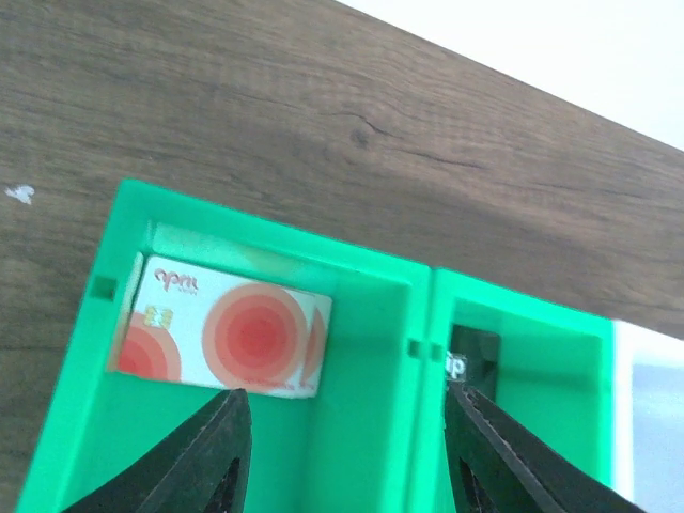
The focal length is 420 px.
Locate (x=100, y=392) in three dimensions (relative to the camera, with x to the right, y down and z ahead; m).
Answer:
(-0.081, 0.044, 0.136)

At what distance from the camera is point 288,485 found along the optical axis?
8.36 inches

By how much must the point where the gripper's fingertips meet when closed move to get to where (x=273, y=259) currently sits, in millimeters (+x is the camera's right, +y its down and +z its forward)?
(-29, -35, 67)

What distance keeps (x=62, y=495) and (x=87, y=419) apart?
0.020m

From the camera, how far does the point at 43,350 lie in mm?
179

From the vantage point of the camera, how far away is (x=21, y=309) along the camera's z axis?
17.8 centimetres

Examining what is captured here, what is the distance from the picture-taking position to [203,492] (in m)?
0.067

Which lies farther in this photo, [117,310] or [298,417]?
[298,417]

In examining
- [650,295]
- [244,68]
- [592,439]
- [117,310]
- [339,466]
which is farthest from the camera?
[650,295]

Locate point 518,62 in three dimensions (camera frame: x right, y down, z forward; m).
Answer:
(0.139, -0.159, 0.333)

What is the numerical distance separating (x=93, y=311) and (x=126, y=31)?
16.6 centimetres

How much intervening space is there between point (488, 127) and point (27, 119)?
285 mm

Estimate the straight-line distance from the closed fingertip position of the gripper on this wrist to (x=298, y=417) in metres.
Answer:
0.136

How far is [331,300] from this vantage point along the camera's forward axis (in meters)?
0.230

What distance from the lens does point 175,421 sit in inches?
7.68

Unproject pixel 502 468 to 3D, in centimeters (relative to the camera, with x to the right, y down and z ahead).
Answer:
(2.4, 3.1, 6.3)

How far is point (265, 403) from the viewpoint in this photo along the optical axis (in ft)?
0.701

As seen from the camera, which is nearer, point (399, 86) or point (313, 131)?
point (313, 131)

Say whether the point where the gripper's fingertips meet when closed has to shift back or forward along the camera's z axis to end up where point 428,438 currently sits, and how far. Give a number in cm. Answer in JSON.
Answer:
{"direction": "forward", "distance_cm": 6.5}

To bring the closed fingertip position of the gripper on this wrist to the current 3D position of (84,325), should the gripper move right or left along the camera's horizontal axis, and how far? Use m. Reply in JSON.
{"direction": "left", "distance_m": 0.076}

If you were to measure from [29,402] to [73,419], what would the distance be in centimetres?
8.2

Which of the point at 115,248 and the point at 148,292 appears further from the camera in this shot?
the point at 148,292

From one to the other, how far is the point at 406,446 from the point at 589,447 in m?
0.116

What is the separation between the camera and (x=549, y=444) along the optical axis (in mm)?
229

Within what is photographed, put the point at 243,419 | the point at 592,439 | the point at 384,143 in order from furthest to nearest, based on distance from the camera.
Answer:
the point at 384,143 > the point at 592,439 > the point at 243,419

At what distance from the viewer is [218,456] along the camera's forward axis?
0.241ft

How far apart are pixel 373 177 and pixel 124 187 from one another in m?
0.162
